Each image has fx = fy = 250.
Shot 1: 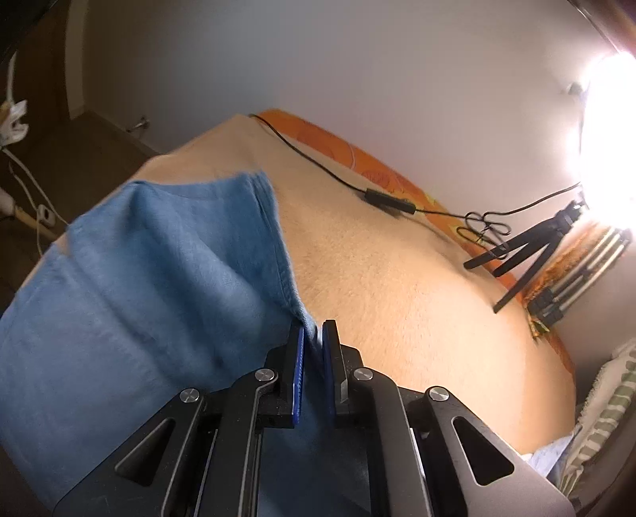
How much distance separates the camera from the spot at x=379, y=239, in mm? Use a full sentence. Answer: From where the picture was taken, the spot at x=379, y=239 is about 270 millimetres away.
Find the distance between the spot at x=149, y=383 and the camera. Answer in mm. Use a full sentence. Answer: In camera coordinates, the spot at x=149, y=383 has a depth of 121 millimetres.
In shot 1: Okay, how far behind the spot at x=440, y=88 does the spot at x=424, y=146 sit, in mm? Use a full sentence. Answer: Taking the spot at x=440, y=88 as the reference, the spot at x=424, y=146 is farther away by 78 millimetres.
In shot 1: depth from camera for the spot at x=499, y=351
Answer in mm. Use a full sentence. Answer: The spot at x=499, y=351 lies at roughly 252 millimetres from the camera.
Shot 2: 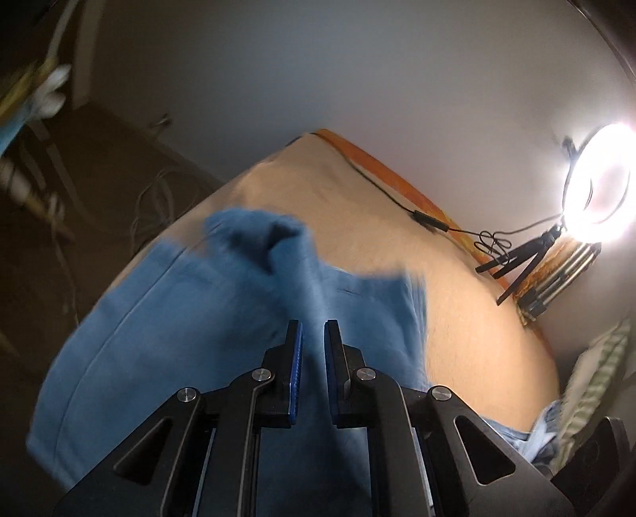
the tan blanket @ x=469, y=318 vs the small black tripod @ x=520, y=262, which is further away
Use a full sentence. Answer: Seen from the camera, of the tan blanket @ x=469, y=318 and the small black tripod @ x=520, y=262 the further one is the small black tripod.
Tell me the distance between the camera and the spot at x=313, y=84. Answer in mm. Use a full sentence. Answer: The distance between the lens and the spot at x=313, y=84 is 400 millimetres.
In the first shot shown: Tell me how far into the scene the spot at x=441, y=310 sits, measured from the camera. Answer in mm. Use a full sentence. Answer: The distance from the camera to the spot at x=441, y=310 is 248 millimetres.
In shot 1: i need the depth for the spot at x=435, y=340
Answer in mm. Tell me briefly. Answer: The spot at x=435, y=340 sits 224 millimetres from the camera.
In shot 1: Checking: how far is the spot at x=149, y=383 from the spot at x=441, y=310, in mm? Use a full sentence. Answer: distance from the spot at x=149, y=383 to the spot at x=441, y=310 is roughly 286 millimetres
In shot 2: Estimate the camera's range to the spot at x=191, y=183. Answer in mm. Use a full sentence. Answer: From the lens, the spot at x=191, y=183 is about 649 millimetres away.
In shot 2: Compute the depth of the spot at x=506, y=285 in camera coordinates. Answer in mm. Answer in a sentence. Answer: The distance from the camera to the spot at x=506, y=285 comes out to 462 millimetres.
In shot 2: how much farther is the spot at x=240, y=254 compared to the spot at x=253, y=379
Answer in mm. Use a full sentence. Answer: Subtracting the depth of the spot at x=253, y=379 from that of the spot at x=240, y=254 gives 114 millimetres.
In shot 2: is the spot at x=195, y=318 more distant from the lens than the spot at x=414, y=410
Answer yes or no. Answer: Yes
